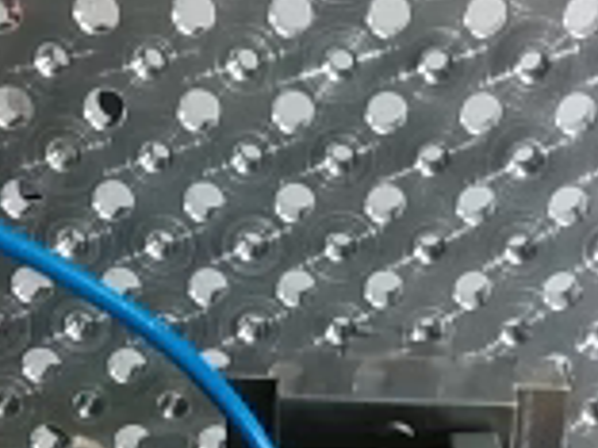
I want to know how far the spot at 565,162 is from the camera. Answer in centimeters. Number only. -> 24.8
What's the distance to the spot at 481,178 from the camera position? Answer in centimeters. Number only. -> 25.1
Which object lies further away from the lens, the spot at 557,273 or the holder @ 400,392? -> spot at 557,273
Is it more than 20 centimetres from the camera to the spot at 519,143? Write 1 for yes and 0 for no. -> 1
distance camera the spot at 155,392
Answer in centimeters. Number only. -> 27.1
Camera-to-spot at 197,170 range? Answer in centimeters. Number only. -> 25.4
